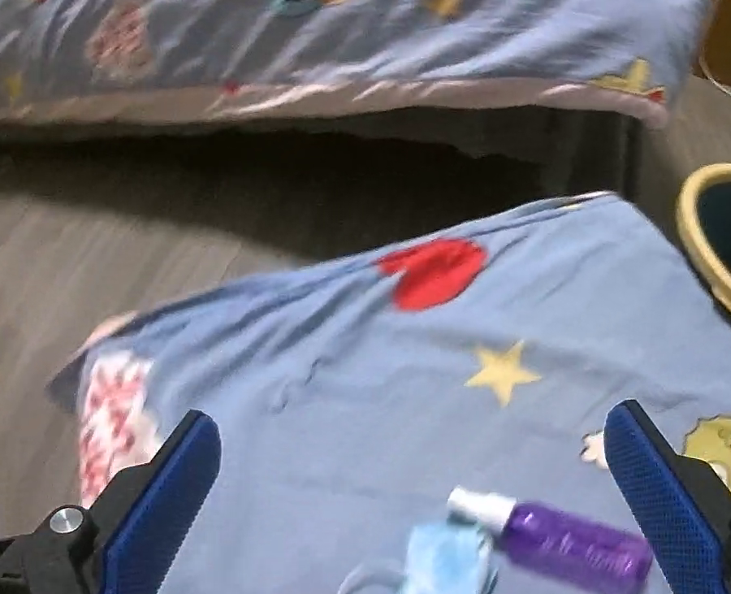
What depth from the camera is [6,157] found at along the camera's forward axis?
108.3 cm

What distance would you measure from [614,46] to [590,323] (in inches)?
10.83

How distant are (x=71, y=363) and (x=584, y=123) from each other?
0.620 meters

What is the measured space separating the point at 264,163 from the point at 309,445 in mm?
707

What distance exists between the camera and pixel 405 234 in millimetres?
772

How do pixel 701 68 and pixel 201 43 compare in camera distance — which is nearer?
pixel 201 43

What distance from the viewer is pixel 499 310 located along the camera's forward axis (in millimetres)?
376

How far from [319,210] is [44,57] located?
63.0 centimetres

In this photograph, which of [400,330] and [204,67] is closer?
[400,330]

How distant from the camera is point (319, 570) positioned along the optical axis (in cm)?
26.2

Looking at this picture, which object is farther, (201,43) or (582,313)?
(201,43)

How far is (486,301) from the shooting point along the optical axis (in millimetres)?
382

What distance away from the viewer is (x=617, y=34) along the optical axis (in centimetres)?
39.3

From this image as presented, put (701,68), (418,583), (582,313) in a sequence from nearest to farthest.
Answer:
(418,583) → (582,313) → (701,68)

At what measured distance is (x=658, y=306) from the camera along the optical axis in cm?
36.0

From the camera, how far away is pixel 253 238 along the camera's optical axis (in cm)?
78.7

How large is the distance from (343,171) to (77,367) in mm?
615

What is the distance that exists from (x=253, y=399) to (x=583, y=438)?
22.7cm

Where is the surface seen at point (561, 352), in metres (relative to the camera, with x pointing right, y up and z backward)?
(0.142, -0.041, -0.344)

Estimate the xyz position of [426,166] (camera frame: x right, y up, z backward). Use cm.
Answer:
(10.7, 23.4, -87.5)

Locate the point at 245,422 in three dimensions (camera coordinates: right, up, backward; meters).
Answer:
(-0.082, -0.085, -0.327)

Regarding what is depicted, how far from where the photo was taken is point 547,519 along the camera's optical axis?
0.248 metres

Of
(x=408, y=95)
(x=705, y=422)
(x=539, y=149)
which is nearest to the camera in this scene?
(x=705, y=422)
